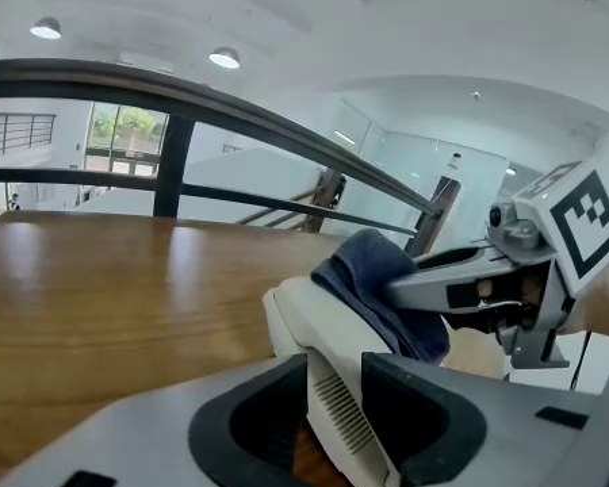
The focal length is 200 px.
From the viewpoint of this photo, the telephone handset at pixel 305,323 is 13.3 cm away.
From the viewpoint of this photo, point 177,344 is 18.3 cm away.
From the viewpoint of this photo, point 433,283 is 13.0 cm away.
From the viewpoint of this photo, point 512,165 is 283.4 cm away.
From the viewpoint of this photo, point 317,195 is 293.5 cm away.
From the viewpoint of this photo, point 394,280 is 15.8 cm away.
